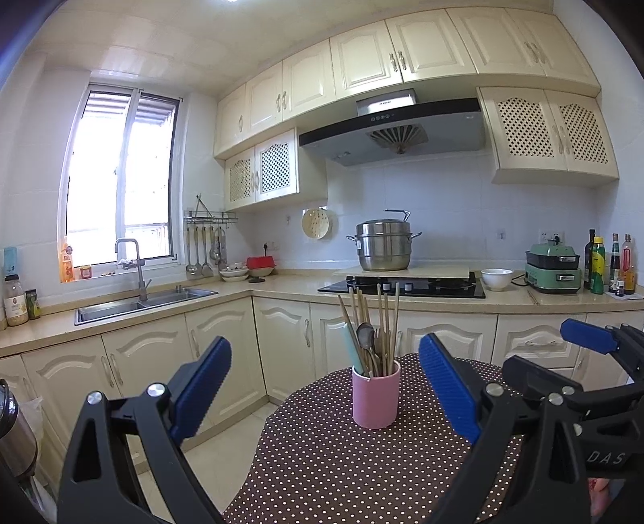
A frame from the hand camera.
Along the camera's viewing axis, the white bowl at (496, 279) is 84.6 centimeters out.
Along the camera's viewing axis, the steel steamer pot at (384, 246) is 114.9 centimeters out.
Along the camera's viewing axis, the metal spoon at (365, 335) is 42.5 centimeters out.
